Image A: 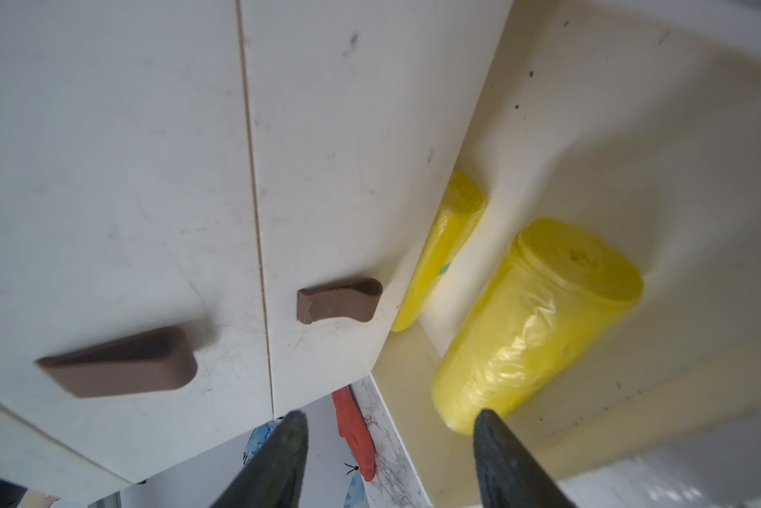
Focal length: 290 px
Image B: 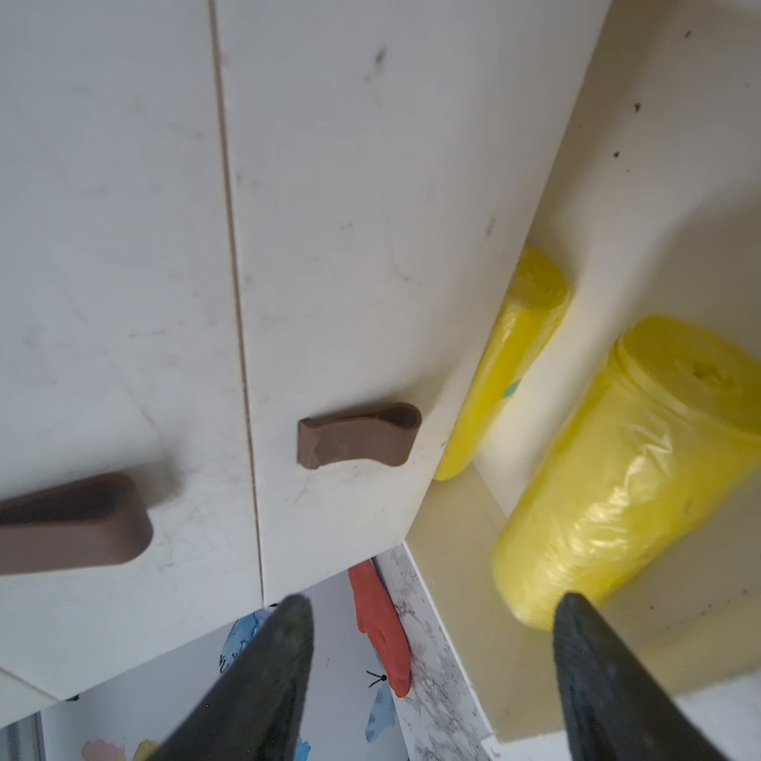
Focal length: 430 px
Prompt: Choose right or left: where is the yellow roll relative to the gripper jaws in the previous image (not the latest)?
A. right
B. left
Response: A

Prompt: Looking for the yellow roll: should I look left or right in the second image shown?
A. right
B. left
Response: A

